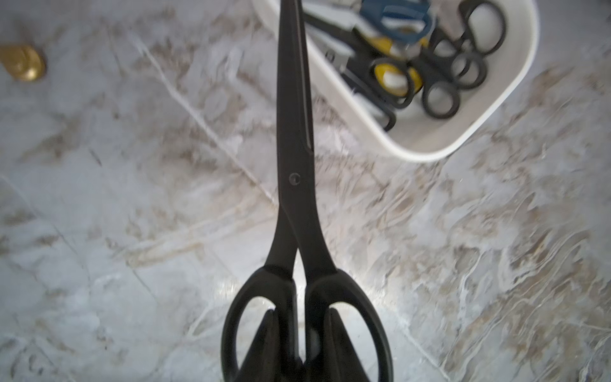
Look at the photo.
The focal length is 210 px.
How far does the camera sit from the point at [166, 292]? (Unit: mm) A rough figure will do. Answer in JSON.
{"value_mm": 219}
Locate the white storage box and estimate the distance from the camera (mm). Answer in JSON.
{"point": [429, 155], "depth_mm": 168}
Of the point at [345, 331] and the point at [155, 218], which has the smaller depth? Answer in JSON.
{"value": "point at [345, 331]"}
